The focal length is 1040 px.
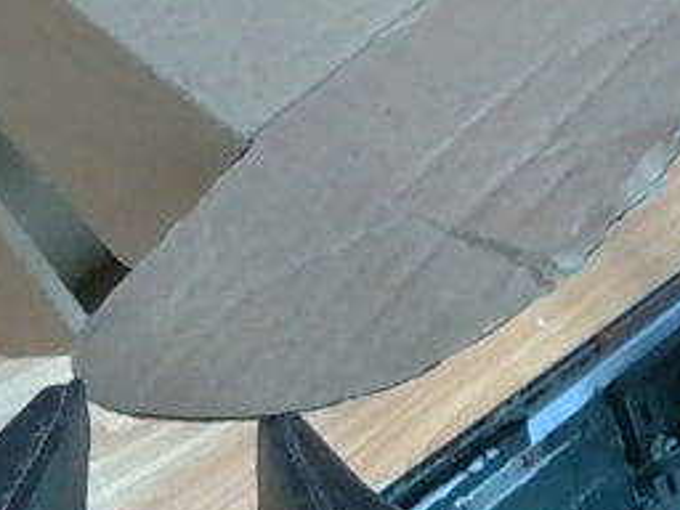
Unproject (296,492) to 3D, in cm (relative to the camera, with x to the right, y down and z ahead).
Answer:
(-0.5, 2.4, 10.5)

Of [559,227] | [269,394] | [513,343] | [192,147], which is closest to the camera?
[269,394]

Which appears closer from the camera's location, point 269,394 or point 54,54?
point 269,394

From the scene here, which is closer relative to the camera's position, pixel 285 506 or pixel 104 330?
pixel 285 506

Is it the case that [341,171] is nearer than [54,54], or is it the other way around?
[341,171]

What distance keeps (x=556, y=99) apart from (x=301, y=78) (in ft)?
0.144

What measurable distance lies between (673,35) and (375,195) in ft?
0.214

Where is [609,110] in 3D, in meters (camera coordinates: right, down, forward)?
(0.043, -0.023, 0.178)

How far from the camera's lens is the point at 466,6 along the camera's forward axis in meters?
0.201

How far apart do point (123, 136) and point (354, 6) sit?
5.1 cm

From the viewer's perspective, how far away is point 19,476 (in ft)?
0.337

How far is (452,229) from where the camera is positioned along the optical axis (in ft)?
0.521

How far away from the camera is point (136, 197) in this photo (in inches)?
8.19

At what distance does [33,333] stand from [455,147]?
153 mm

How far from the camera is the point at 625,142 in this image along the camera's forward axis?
17.2 centimetres

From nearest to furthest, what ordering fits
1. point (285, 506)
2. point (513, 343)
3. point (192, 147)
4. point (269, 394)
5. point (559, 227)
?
point (285, 506), point (269, 394), point (559, 227), point (192, 147), point (513, 343)

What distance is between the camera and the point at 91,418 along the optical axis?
322mm

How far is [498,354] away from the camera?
444 millimetres

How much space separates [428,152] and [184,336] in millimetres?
52

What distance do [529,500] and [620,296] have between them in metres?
0.110

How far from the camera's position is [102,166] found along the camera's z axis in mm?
211

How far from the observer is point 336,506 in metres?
0.100

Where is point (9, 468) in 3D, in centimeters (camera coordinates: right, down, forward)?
(-3.5, 2.3, 10.5)
